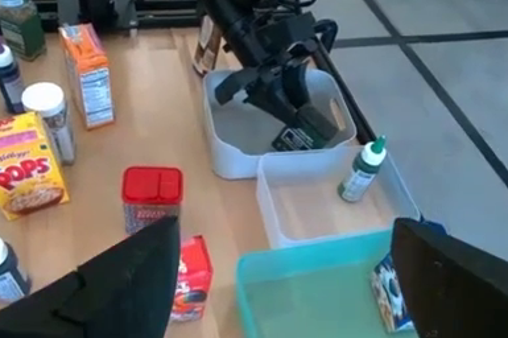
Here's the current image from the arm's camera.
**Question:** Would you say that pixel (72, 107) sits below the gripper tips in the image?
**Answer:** No.

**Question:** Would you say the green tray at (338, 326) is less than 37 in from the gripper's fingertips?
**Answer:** Yes.

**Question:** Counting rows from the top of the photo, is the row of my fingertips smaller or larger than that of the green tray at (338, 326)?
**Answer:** Smaller.

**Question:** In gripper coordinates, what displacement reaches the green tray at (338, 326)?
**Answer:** Right by 3.6 in / down by 11.6 in / forward by 11.8 in.

